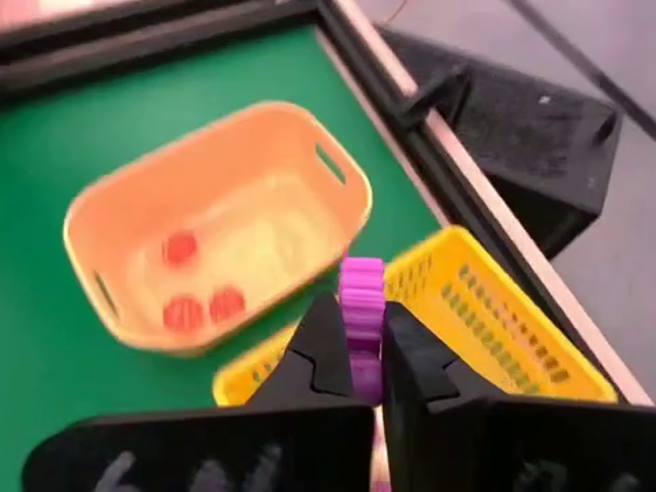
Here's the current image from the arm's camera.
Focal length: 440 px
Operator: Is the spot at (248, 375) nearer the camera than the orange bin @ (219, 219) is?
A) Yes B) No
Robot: A
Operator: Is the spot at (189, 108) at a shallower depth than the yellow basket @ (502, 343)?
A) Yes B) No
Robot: B
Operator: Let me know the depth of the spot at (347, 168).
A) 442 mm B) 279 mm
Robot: B
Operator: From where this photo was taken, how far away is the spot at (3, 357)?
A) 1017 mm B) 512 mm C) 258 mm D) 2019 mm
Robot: C
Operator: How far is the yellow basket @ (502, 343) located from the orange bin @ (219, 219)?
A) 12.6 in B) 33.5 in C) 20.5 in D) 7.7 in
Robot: D
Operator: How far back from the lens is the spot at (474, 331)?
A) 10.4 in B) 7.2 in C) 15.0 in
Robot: A
